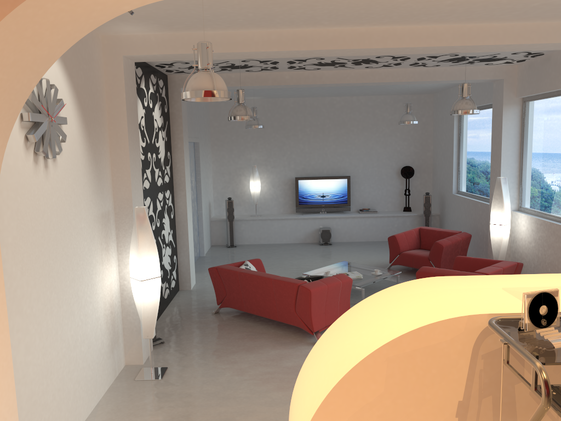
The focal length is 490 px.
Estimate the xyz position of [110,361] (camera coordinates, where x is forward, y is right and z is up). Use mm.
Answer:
(4933, -1722, -1533)

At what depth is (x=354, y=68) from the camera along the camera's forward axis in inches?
296

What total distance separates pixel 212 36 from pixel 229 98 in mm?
1524

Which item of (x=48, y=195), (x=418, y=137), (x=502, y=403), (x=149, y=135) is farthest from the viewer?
(x=418, y=137)

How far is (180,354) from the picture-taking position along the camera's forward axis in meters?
5.60

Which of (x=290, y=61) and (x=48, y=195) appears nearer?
(x=48, y=195)

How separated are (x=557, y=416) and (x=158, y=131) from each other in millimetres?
6248

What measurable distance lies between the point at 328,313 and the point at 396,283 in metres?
2.56

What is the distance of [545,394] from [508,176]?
7266 millimetres

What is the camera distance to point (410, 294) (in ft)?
6.79

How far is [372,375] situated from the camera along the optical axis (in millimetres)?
1770

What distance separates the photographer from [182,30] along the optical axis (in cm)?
478

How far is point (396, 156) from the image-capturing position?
476 inches

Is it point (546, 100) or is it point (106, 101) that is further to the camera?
point (546, 100)

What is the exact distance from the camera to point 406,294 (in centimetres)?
208

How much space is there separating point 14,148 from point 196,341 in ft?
11.4

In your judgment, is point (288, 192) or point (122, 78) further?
point (288, 192)

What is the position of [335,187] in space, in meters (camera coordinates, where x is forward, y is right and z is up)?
(11.96, 1.36, 0.57)

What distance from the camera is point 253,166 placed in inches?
465

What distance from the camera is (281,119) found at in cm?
1199

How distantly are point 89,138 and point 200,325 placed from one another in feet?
9.97

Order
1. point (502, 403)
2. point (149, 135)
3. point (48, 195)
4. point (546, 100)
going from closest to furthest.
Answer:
point (502, 403) → point (48, 195) → point (149, 135) → point (546, 100)

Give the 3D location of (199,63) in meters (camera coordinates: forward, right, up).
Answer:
(3.54, -0.59, 1.07)
